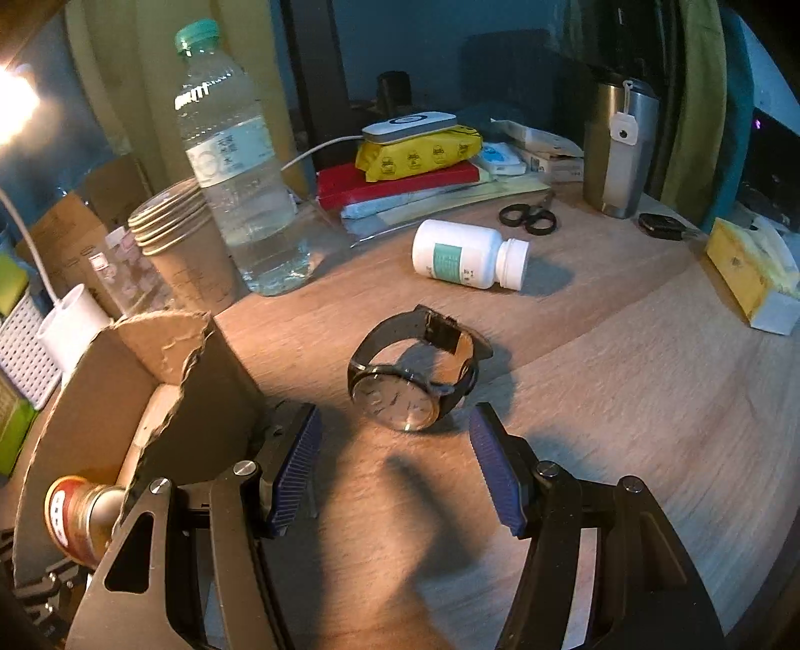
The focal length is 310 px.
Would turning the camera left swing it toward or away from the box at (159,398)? toward
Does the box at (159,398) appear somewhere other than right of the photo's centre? yes
